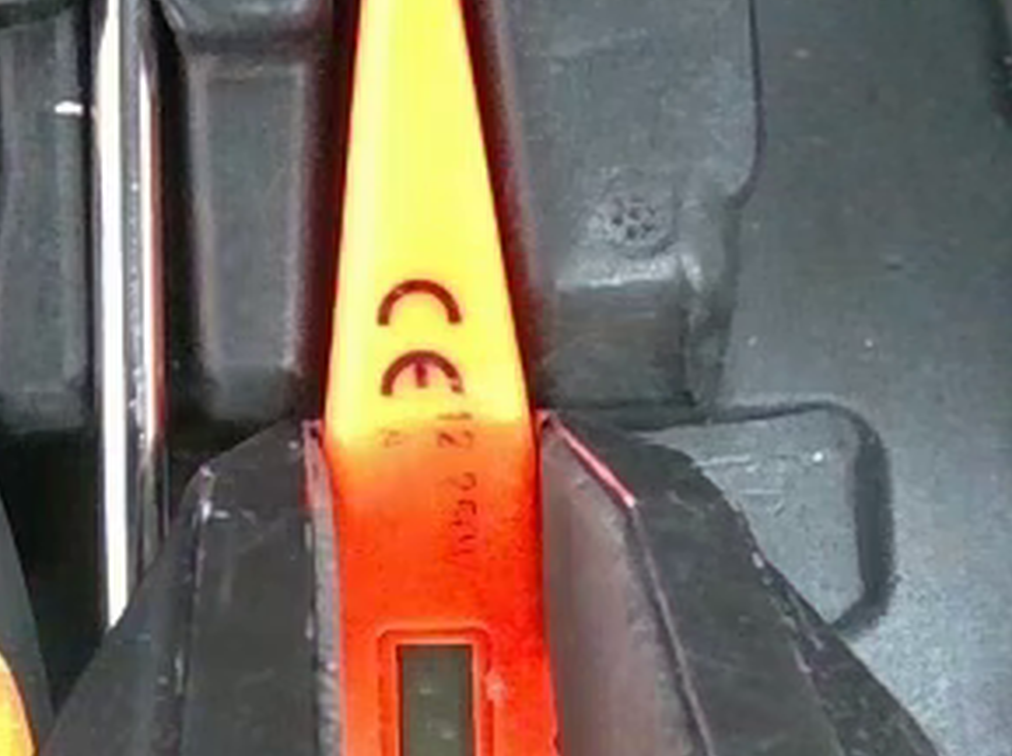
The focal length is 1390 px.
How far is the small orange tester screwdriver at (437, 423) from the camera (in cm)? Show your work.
Physical size ≈ 1.4 cm
Edges: (322, 426), (528, 421)
Apparent size = sqrt((528 - 322)^2 + (426 - 421)^2) = 206 px
Distance from the camera = focal length * physical size / apparent size = 1390 * 1.4 / 206 = 9.4 cm
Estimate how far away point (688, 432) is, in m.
0.109
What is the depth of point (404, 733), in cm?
9.5
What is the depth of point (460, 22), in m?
0.101
